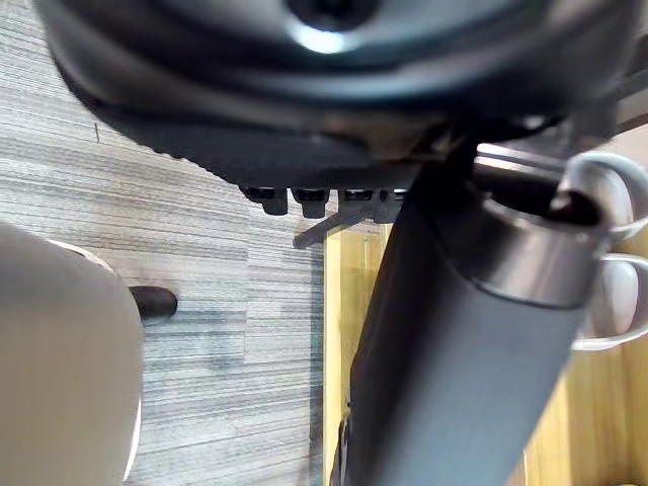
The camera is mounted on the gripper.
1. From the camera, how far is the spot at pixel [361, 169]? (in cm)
~5.9cm
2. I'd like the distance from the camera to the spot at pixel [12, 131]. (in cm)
~43.5cm
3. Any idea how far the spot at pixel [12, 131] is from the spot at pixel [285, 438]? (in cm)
~68.1cm
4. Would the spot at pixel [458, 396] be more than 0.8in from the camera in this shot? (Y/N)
Y
